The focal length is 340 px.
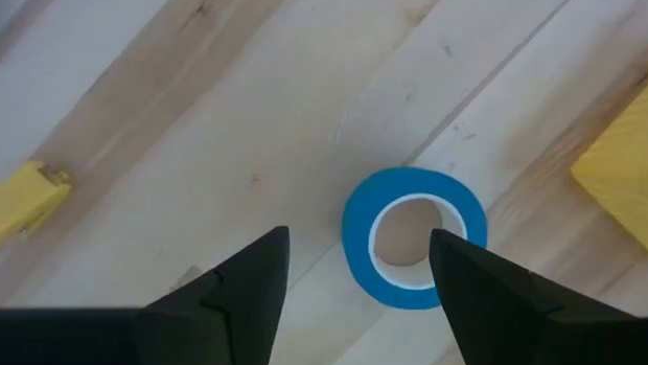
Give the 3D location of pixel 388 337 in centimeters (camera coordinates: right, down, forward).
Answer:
(3.2, 7.8, 16.9)

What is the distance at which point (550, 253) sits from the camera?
169mm

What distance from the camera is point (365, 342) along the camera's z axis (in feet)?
0.55

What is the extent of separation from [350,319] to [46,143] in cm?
16.4

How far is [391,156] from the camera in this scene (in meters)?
0.16

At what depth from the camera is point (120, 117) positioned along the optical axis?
15.5 centimetres

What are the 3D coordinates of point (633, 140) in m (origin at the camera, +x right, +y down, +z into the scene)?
(0.122, -0.017, 0.131)

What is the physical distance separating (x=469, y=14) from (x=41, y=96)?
0.646 feet

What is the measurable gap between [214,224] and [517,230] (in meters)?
0.15

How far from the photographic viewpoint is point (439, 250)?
0.10 m

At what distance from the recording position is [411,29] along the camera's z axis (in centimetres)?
15.4

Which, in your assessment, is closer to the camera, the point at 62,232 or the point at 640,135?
the point at 640,135

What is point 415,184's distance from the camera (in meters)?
0.14

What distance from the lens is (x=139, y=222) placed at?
0.16 m

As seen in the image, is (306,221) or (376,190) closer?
(376,190)

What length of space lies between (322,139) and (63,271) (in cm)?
13.7

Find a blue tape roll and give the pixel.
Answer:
(414,236)

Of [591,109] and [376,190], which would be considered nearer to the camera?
[376,190]
